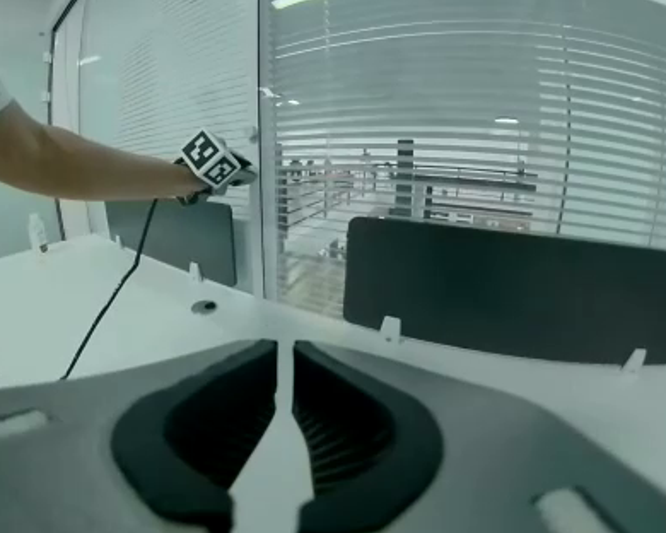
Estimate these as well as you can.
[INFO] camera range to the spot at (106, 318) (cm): 49.1
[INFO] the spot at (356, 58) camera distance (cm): 40.5
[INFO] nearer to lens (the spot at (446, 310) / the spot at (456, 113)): spot at (456, 113)
